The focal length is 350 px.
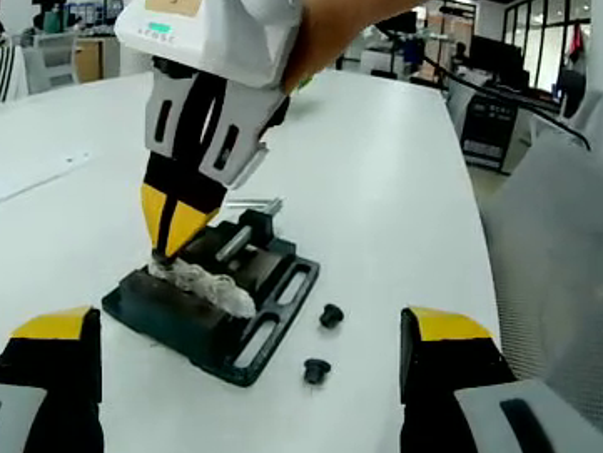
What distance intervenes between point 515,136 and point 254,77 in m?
3.291

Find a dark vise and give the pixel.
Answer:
(258, 305)

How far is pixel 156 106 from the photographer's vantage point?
188 millimetres

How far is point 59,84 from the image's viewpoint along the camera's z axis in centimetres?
252.7

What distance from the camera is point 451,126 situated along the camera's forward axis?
1.004m

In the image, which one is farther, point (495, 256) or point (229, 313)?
point (495, 256)

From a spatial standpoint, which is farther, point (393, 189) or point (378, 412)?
point (393, 189)

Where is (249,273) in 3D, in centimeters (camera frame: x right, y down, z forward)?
(-4.2, 3.9, 28.7)

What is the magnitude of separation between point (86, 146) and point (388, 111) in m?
0.884

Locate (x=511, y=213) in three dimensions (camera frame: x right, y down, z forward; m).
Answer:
(0.284, -0.005, 0.415)

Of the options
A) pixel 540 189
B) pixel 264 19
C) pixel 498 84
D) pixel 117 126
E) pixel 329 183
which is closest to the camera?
pixel 264 19

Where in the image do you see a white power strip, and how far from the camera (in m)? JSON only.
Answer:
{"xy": [22, 184], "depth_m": 0.383}

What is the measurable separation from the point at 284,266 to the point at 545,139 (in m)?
0.401

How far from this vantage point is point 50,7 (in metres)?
2.799

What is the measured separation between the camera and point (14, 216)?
319 mm

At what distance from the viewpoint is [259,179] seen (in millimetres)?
510

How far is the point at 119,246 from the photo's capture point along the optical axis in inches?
12.83

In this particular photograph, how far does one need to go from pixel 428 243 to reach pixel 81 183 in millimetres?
464

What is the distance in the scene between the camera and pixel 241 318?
244 mm
